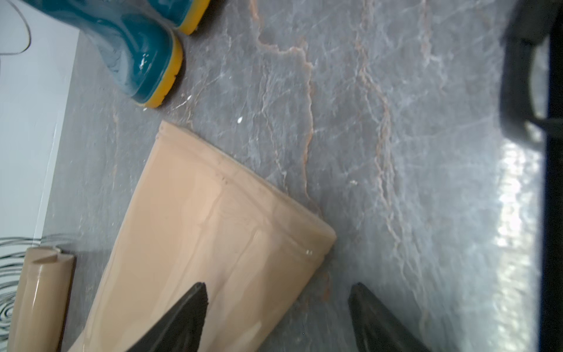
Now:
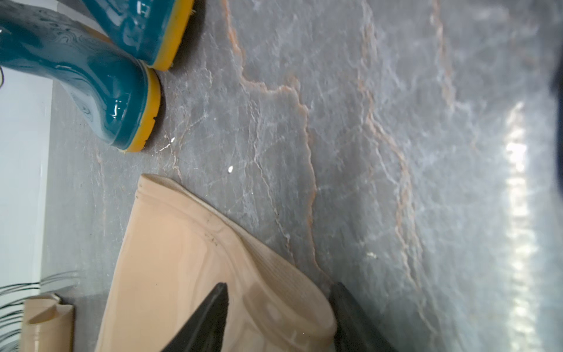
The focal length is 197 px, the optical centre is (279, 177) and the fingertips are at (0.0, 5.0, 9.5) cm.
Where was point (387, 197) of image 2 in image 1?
[370, 134]
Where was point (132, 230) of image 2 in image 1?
[149, 169]
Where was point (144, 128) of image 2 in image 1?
[165, 84]
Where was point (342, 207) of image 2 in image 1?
[333, 145]
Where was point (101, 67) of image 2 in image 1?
[134, 25]
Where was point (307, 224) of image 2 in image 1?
[302, 162]
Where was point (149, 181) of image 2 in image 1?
[170, 125]
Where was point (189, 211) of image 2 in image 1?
[203, 155]
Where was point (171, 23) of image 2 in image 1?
out of view
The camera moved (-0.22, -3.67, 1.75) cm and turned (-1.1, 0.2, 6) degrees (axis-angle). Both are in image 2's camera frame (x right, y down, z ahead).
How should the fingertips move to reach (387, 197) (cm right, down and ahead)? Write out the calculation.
Same point in image 1: (370, 134)
Lens distortion: small
Corrected for the turn = (370, 134) rotated by (1.1, -0.2, -6) degrees = (364, 121)
Parallax in y = 121 - 197 = -76 px
Pixels from centre = 121 - 177 = -56 px
Depth = (focal length * move down - pixels from centre * move ahead) / parallax = (197 * (-3.67) - (-56) * 1.75) / (-76) = (-722.99 - (-98)) / (-76) = -624.99 / (-76) = 8.2 cm
Right of the camera = (x - centre x) * depth / focal length = (387 - 279) * 8.2 / 197 = 4.5 cm
Down from the camera = (y - centre y) * depth / focal length = (197 - 177) * 8.2 / 197 = 0.8 cm
Offset = (right, down, depth) - fingertips = (4.5, 0.8, 8.2) - (0.0, 5.0, 9.5) = (4.5, -4.2, -1.3) cm
Would closing now pinch that exact spot? no
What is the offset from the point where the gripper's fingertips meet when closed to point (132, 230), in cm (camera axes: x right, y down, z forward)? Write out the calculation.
Same point in image 1: (149, 169)
Lens distortion: small, but non-square pixels can throw off triangulation
Depth ≈ 18.4 cm
Right of the camera ≈ -13.8 cm
Down from the camera ≈ 4.6 cm
Offset = (right, down, depth) - fingertips = (-13.8, 4.6, 18.4) - (0.0, 5.0, 9.5) = (-13.8, -0.4, 8.9) cm
Would closing now pinch that exact spot? no
